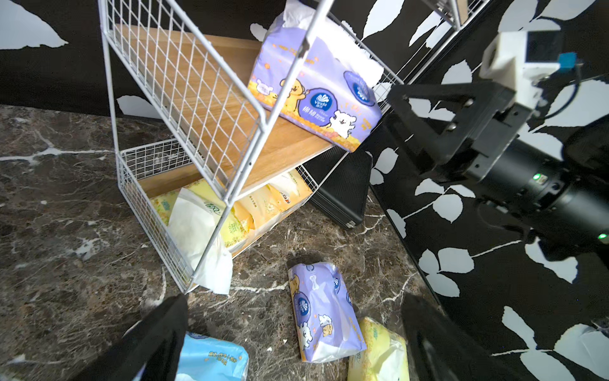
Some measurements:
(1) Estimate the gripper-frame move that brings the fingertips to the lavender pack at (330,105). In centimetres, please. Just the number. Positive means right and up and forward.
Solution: [+3.4, +5.7, +17.3]
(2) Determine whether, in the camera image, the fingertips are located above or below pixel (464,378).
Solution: above
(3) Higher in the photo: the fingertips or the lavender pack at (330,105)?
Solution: the lavender pack at (330,105)
